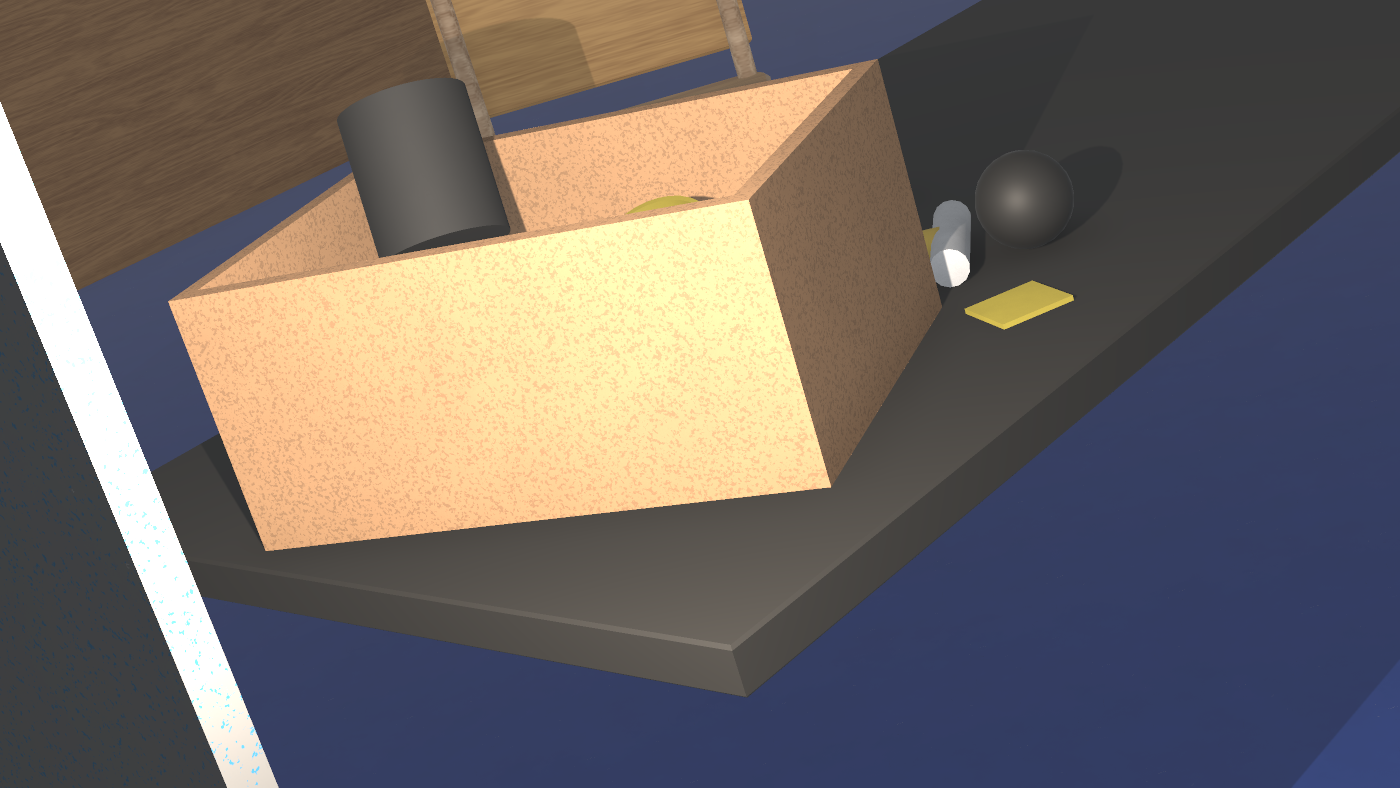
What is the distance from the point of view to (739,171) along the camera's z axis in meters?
1.397

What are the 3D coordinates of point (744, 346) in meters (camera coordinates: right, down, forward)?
(0.024, -0.026, 1.165)

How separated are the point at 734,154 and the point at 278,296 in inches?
12.50

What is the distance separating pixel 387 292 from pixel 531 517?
156mm

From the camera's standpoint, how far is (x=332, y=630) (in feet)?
9.219

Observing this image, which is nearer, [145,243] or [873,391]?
[873,391]

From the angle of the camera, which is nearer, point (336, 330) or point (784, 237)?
point (784, 237)

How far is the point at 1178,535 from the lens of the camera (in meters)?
2.387

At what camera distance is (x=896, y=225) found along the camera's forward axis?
134.0 cm

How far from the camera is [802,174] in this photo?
3.948ft

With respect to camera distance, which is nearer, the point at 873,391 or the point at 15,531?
the point at 15,531

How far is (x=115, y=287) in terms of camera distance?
198.86 inches

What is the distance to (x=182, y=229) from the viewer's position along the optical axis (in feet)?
17.471

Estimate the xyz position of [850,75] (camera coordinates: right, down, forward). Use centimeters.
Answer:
(9.3, -19.6, 132.6)

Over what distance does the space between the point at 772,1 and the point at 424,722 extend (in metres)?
3.901

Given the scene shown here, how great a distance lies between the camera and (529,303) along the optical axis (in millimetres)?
1199

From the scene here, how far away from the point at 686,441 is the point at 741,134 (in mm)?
269
